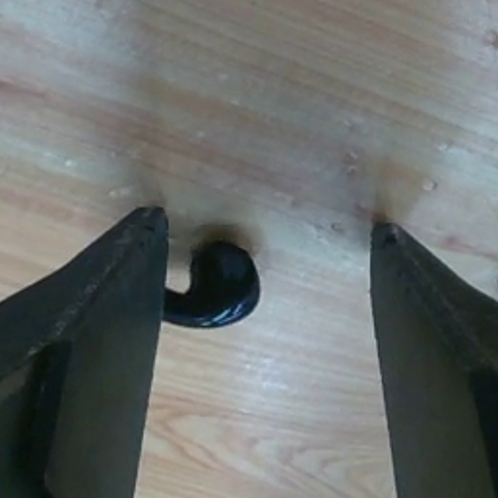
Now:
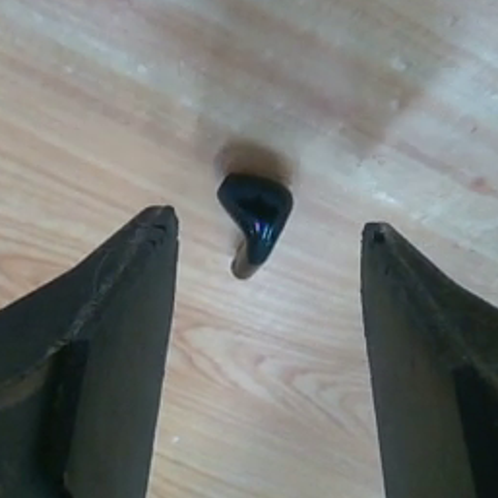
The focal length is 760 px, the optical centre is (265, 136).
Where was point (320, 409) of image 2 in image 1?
[326, 486]
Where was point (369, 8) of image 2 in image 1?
[297, 75]
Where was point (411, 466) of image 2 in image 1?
on the gripper
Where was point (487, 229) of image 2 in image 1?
hidden
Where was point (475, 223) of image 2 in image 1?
hidden
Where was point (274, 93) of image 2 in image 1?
[214, 174]
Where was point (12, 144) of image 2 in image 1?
out of view
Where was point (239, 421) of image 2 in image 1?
out of view
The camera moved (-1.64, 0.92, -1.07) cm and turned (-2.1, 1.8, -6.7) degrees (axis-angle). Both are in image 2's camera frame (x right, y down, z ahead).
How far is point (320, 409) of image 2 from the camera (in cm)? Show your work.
Match in image 1: (326, 486)
Lens distortion: small
Corrected for the turn = (326, 486) rotated by (2.1, -1.8, 6.7) degrees = (262, 456)
Parallax in x = 262 - 320 = -58 px
Pixels from centre = 262 - 265 = -3 px
Depth = (focal length * move right - pixels from centre * move ahead) / parallax = (760 * (-1.64) - (-3) * (-1.07)) / (-58) = (-1246.4 - 3.21) / (-58) = -1249.61 / (-58) = 21.5 cm
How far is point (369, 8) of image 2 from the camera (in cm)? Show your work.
Match in image 1: (297, 75)
Lens distortion: small
Corrected for the turn = (297, 75) rotated by (2.1, -1.8, 6.7) degrees = (282, 50)
Parallax in x = 282 - 369 = -87 px
Pixels from centre = 282 - 265 = 17 px
Depth = (focal length * move right - pixels from centre * move ahead) / parallax = (760 * (-1.64) - 17 * (-1.07)) / (-87) = (-1246.4 - (-18.19)) / (-87) = -1228.21 / (-87) = 14.1 cm
